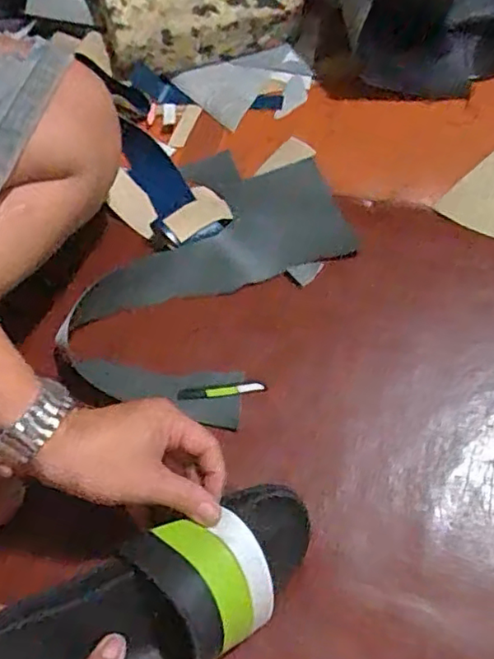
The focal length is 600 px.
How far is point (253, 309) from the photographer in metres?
0.578

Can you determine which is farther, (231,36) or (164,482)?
(231,36)

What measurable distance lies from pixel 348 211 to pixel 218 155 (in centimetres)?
16.0

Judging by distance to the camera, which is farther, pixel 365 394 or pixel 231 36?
pixel 231 36

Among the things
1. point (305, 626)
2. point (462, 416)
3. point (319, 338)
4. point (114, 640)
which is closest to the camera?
point (114, 640)

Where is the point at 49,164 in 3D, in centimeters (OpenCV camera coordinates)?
(-15.1, -12.5, 48.9)

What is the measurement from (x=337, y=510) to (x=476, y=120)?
0.465 meters

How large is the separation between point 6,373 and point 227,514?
0.175 meters

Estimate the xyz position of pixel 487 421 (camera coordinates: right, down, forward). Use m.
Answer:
(0.209, 0.081, 0.497)

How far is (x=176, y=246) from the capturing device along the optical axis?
0.598m

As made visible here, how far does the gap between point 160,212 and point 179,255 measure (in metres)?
0.065

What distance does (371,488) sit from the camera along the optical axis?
1.592 ft

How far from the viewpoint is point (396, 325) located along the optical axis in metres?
0.550

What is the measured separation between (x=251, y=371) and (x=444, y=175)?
0.356 m

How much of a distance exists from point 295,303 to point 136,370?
16.2cm

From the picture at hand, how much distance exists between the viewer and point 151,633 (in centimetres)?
40.7

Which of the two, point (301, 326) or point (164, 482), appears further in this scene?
point (301, 326)

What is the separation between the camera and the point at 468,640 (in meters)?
0.424

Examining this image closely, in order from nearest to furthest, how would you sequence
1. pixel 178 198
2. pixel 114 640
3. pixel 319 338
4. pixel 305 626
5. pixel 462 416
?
pixel 114 640, pixel 305 626, pixel 462 416, pixel 319 338, pixel 178 198

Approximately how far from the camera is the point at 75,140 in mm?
499

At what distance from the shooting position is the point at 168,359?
557 mm

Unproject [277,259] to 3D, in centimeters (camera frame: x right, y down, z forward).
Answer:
(3.1, -6.5, 59.0)

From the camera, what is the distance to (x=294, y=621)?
452 mm
